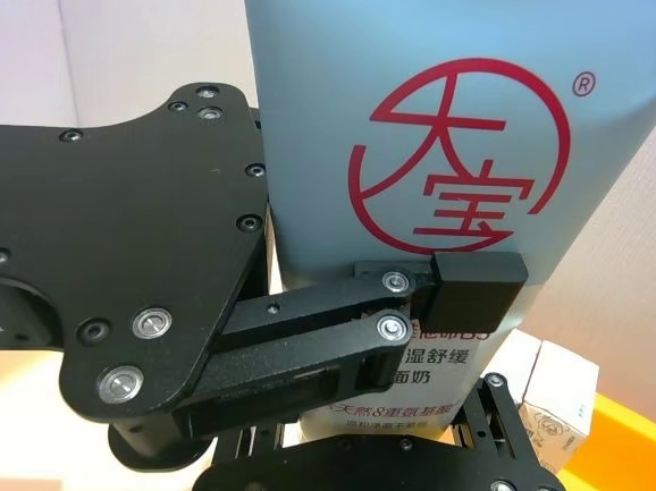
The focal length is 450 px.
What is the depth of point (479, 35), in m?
0.065
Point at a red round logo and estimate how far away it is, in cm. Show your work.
Location: (473, 195)
Opposite edges: (368, 230), (548, 86)
Apparent size = √((548 − 368)² + (230 − 86)²) = 231 px
True size ≈ 3.8 cm
Depth = focal length × true size ÷ apparent size = 450 × 3.8 ÷ 231 = 7.4 cm
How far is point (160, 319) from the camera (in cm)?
7.6
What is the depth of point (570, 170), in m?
0.078
